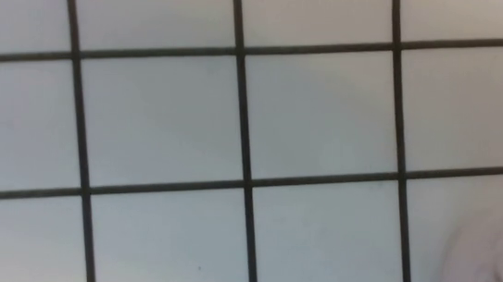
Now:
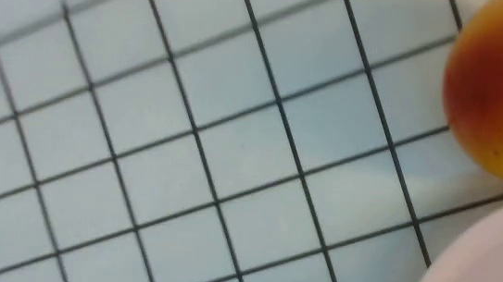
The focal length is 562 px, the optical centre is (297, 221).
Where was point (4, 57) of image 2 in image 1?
out of view
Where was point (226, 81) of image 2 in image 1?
[295, 96]
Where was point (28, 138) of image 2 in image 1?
out of view
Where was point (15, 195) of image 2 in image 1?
out of view
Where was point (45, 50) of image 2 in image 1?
out of view
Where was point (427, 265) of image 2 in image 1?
out of view
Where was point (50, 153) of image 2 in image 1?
out of view
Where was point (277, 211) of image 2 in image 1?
out of view
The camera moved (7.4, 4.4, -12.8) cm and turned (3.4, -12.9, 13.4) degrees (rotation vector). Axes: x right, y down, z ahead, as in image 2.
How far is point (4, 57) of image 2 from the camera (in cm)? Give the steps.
In image 1: out of view, so can't triangulate
Depth by eye: about 33.9 cm
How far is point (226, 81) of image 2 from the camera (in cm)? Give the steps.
In image 1: (295, 96)
Lens distortion: small
Corrected for the turn = (295, 96) rotated by (-3.4, 12.9, -13.4) degrees = (396, 117)
Shift in x = 396 - 226 = 170 px
Pixels from centre = 396 - 297 = 99 px
Depth = (focal length * move right - pixels from centre * move ahead) / shift = (562 * 7.4 - 99 * (-12.8)) / 170 = (4158.8 - (-1267.2)) / 170 = 5426 / 170 = 31.9 cm
